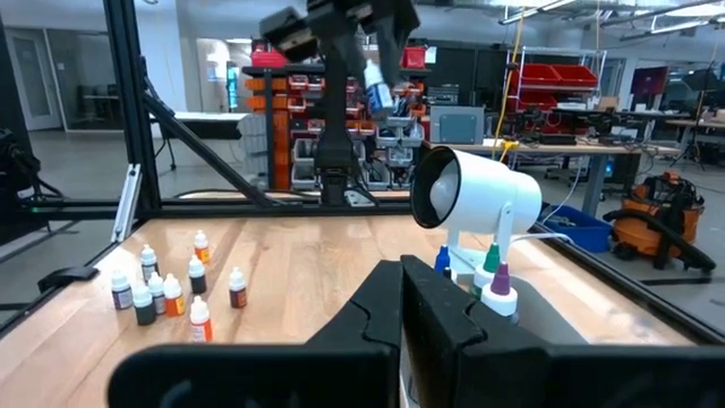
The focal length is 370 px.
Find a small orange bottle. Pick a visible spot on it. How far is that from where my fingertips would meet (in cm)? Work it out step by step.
Where the fingertips would meet: pixel (400, 268), depth ≈ 10.9 cm
Small orange bottle: pixel (172, 288), depth ≈ 40.6 cm
Ahead = object depth - fingertip depth = 40.6 - 10.9 = 29.7 cm
Right of the fingertips ≈ -22.5 cm
Down from the fingertips ≈ 7.4 cm
Distance = √(ahead² + right² + down²) = √(29.7² + (-22.5)² + 7.4²) = 38.0 cm
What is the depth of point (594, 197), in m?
2.964
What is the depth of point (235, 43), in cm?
455.8
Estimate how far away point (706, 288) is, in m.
2.232
